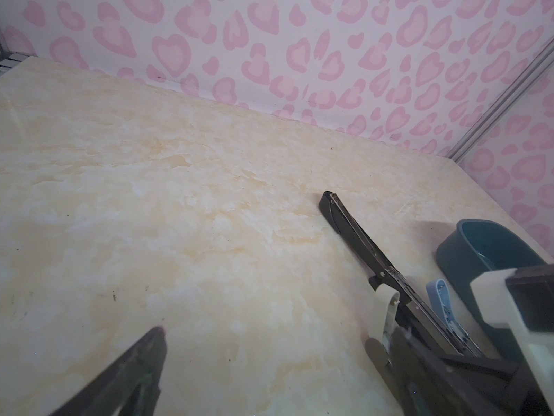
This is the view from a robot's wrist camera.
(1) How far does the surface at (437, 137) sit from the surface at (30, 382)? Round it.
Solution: The 3D distance between the surface at (30, 382) and the surface at (437, 137) comes to 98 cm.
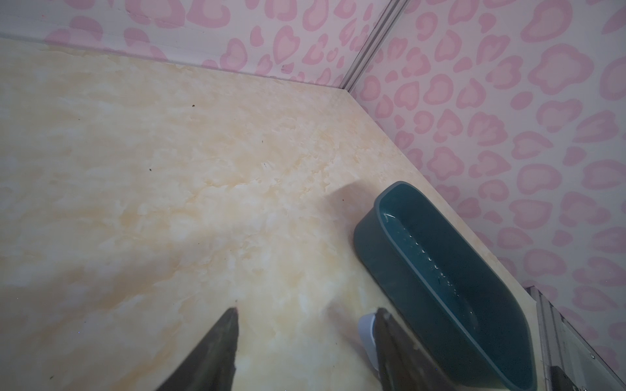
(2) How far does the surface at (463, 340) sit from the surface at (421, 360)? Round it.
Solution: The 3D distance between the surface at (421, 360) and the surface at (463, 340) comes to 23 cm.
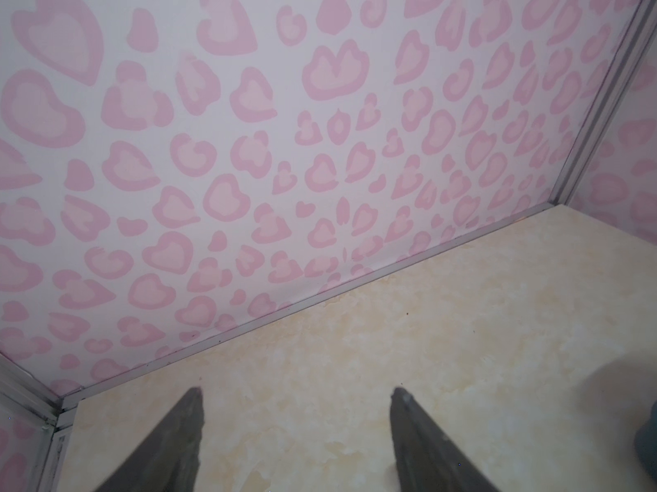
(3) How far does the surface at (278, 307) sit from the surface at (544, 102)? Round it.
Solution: The 3D distance between the surface at (544, 102) and the surface at (278, 307) comes to 65 cm.
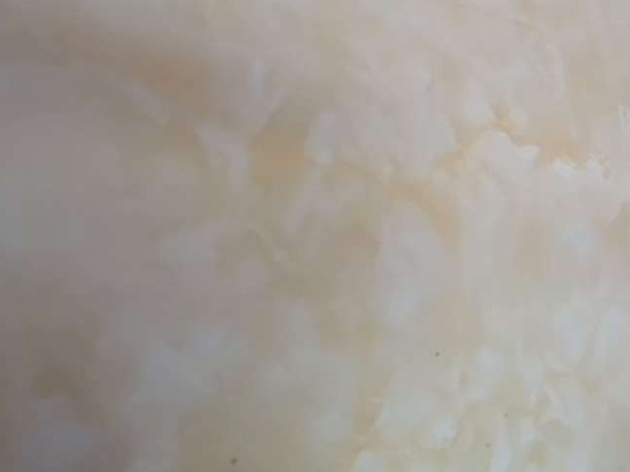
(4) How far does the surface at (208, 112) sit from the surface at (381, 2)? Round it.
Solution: The 3D distance between the surface at (381, 2) and the surface at (208, 112) comes to 6 cm.
